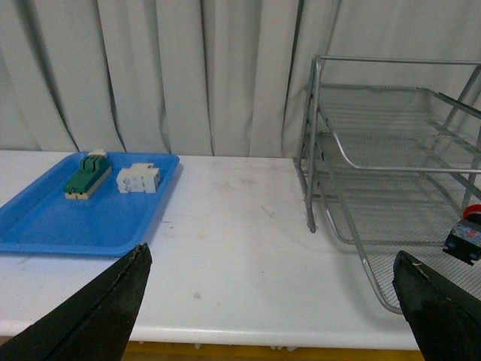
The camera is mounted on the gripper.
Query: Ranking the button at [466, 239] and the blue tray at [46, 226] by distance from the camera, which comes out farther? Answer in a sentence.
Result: Between the button at [466, 239] and the blue tray at [46, 226], the more distant from the lens is the blue tray.
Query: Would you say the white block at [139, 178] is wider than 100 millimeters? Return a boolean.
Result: False
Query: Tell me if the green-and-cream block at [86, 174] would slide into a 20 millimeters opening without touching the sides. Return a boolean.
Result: False
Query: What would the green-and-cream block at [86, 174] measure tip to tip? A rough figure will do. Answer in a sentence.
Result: The real-world length of the green-and-cream block at [86, 174] comes to approximately 112 millimeters.
